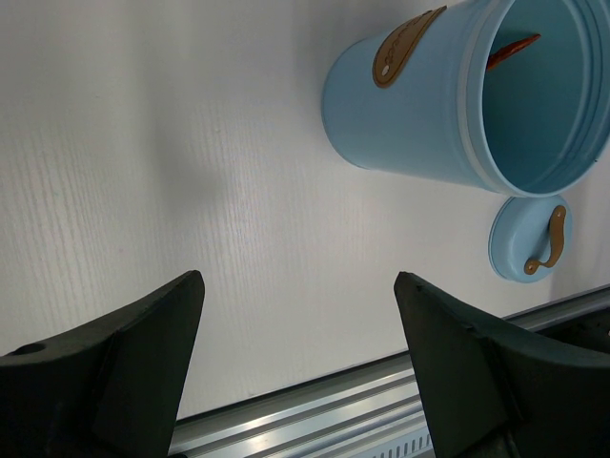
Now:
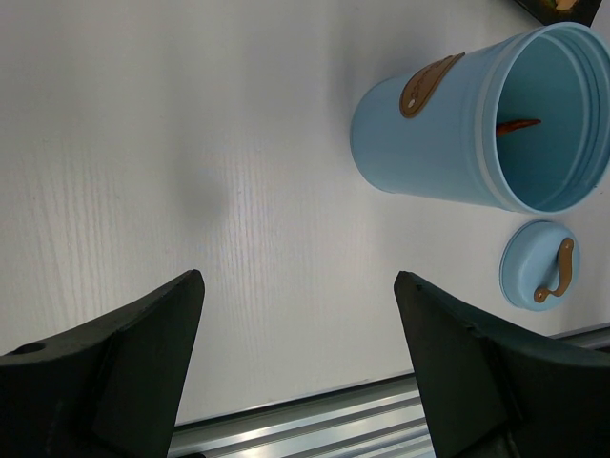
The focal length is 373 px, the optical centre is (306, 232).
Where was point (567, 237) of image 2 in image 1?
[559, 204]
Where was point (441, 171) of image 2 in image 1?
[422, 148]
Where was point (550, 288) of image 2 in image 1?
[541, 260]
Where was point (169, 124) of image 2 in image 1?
[110, 107]
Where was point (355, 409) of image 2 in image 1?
[343, 395]
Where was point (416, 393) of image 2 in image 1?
[405, 374]
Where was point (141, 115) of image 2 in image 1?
[75, 99]
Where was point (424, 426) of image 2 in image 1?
[415, 405]
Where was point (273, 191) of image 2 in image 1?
[238, 176]
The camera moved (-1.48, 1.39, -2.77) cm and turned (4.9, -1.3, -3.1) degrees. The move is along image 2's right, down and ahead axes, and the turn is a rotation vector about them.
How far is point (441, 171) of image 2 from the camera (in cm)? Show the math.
In image 1: (422, 148)
Lens distortion: small
Without the rotation = (422, 148) rotated by (-4.9, 1.3, 3.1) degrees = (433, 187)
Parallax in y = 187 - 171 = 16 px
Pixels from centre = 187 - 232 = -45 px
Depth = (focal length * move down - pixels from centre * move ahead) / parallax = (373 * 1.39 - (-45) * (-2.77)) / 16 = (518.47 - 124.65) / 16 = 393.82 / 16 = 24.6 cm
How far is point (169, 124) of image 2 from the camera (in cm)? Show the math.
In image 1: (110, 107)
Lens distortion: small
Without the rotation = (110, 107) rotated by (-4.9, 1.3, 3.1) degrees = (131, 133)
Parallax in x = 131 - 169 = -38 px
Pixels from centre = 131 - 306 = -175 px
Depth = (focal length * move right - pixels from centre * move ahead) / parallax = (373 * (-1.48) - (-175) * (-2.77)) / (-38) = (-552.04 - 484.75) / (-38) = -1036.79 / (-38) = 27.3 cm
